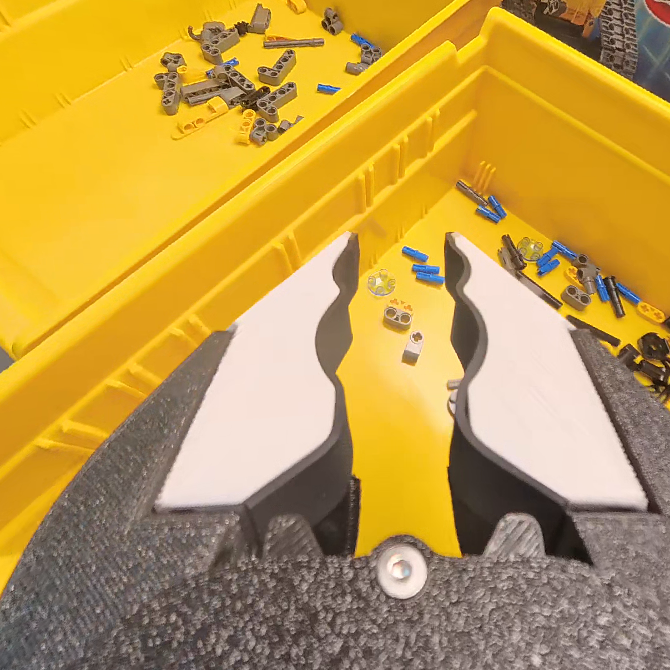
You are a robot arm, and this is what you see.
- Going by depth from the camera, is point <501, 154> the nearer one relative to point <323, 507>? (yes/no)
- no
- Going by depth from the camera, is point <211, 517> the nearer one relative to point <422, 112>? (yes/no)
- yes
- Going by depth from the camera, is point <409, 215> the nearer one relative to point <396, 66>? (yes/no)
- no
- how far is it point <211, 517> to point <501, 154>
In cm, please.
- 23.2 cm
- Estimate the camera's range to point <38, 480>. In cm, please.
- 16.7 cm
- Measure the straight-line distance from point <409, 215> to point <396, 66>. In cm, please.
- 8.3 cm
